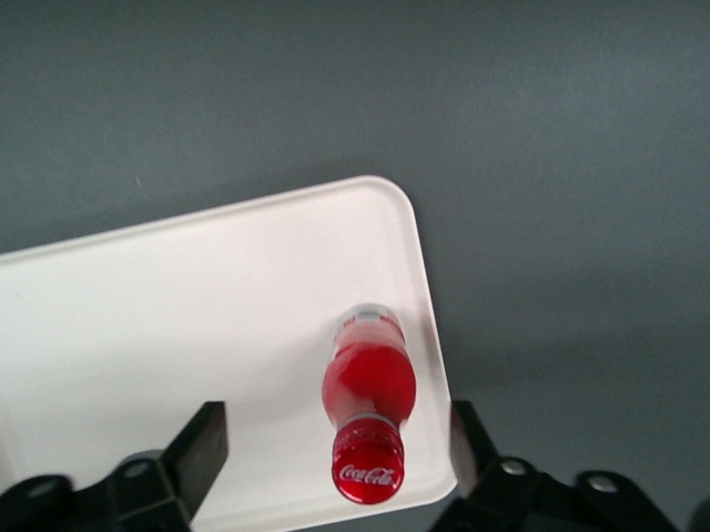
Am I to the right of the pale pinkish-beige tray at pixel (166, 310), meaning I should slide left?
Yep.
Would the hand remain short of the coke bottle at pixel (369, 388) following a 21 mm forward move along its axis?
Yep.
What's the z-distance of the pale pinkish-beige tray at pixel (166, 310) from the camera?
309 mm.
how far left-right is the coke bottle at pixel (369, 388) relative to the hand
Right: 14 mm.
